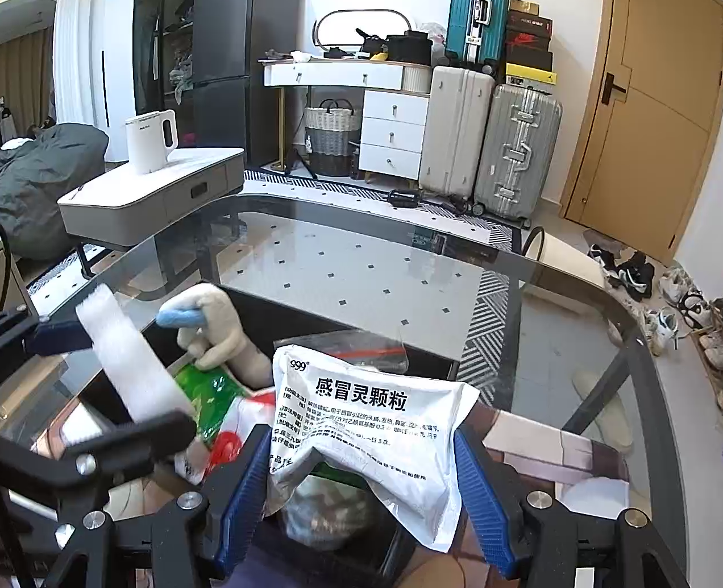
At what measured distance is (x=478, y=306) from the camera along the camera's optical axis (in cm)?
38.1

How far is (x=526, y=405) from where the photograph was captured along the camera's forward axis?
250mm

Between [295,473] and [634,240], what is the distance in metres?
2.580

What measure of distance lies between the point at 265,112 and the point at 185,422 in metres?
2.314

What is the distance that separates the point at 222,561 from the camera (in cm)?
5.5

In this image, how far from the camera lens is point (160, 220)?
0.942 m

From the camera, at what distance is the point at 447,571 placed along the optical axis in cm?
14.4

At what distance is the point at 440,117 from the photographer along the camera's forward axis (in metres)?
1.570

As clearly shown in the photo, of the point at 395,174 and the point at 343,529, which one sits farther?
the point at 395,174

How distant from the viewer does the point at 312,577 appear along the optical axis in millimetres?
137

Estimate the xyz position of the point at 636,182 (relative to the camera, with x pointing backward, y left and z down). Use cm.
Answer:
(-163.1, -172.2, -79.2)

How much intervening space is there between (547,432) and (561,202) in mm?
2199

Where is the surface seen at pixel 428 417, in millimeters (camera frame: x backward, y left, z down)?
(-119, -25, 44)

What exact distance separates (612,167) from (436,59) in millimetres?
1240

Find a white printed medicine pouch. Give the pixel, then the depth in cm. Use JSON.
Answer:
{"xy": [375, 418], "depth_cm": 11.8}

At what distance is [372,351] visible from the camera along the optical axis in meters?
0.189

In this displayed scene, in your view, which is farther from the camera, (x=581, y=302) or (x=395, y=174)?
(x=395, y=174)

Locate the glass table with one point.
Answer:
(348,247)

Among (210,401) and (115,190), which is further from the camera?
(115,190)
